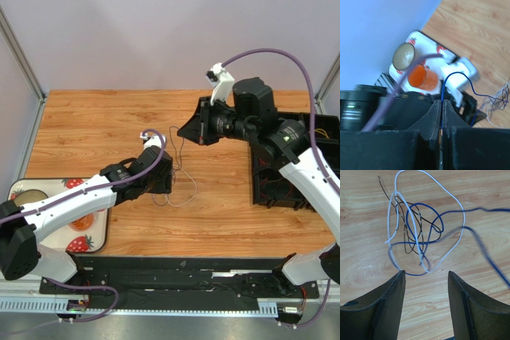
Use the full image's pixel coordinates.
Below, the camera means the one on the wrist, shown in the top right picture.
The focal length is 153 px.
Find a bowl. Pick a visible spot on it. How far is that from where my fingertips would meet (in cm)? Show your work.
Where the fingertips would meet: at (441, 102), depth ≈ 14.9 cm
Bowl: at (404, 55), depth ≈ 70.8 cm
Forward = object depth - fingertip depth = 70.8 - 14.9 = 55.9 cm
Right of the fingertips ≈ -17.3 cm
Down from the fingertips ≈ -14.9 cm
Straight-line distance = sqrt(forward^2 + right^2 + down^2) = sqrt(55.9^2 + (-17.3)^2 + (-14.9)^2) = 60.4 cm
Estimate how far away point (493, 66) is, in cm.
51.3
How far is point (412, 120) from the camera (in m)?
0.19
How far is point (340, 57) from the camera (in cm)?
64.6
